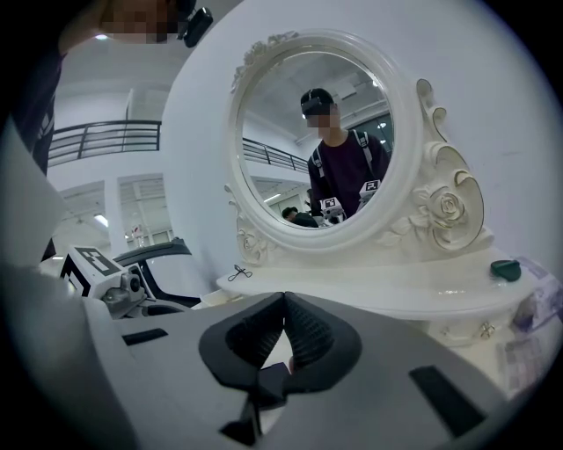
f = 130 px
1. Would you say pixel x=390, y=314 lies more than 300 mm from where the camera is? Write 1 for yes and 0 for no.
0
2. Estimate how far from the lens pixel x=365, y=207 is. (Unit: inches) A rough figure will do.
It's roughly 9 in from the lens.
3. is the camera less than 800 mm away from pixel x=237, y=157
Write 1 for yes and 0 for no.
1
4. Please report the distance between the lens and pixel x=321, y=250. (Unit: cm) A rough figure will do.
Approximately 29 cm.
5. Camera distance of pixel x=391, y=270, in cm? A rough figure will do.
That's 21 cm.
